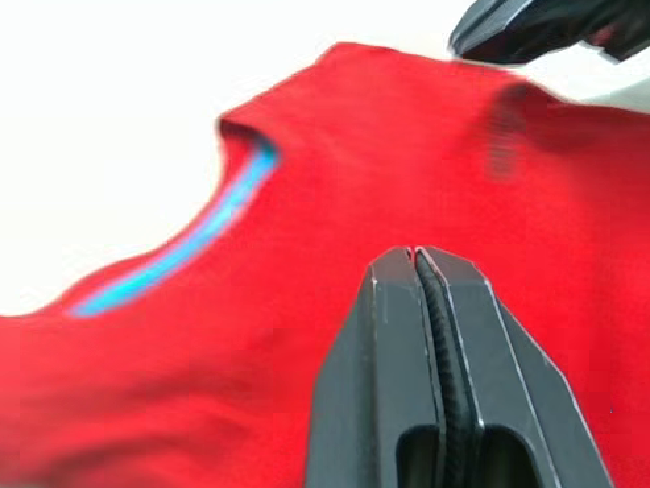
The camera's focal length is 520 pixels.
Which is more close to camera, the point at (112, 206) or the point at (154, 396)? point at (154, 396)
Which one is farther, camera-wise: the point at (330, 190) or the point at (234, 85)? point at (234, 85)
Find the depth of the point at (66, 261). In centimeters, please. Just the number. 17.8
